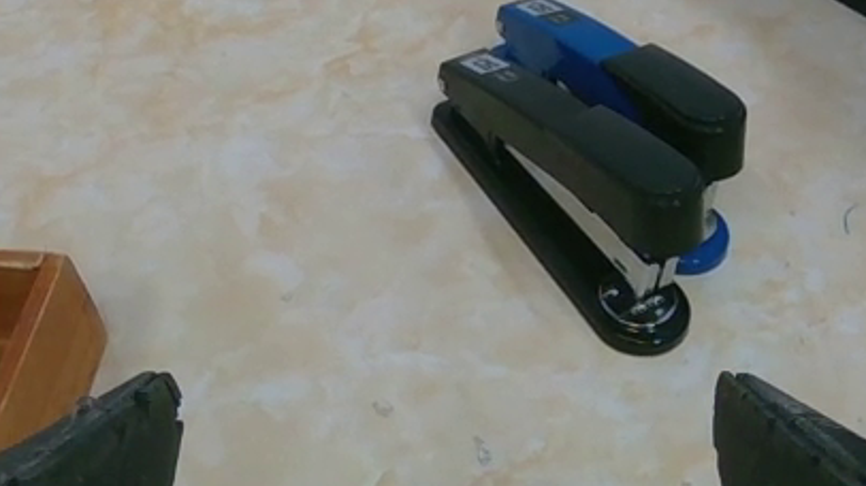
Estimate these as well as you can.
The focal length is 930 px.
> Camera-to-black stapler at pixel (x=596, y=190) range?
approx. 0.316 m
> Please, the length of the black stapler at pixel (x=596, y=190)?
approx. 0.132 m
> From the camera, how far is the blue stapler at pixel (x=632, y=79)?
approx. 0.340 m
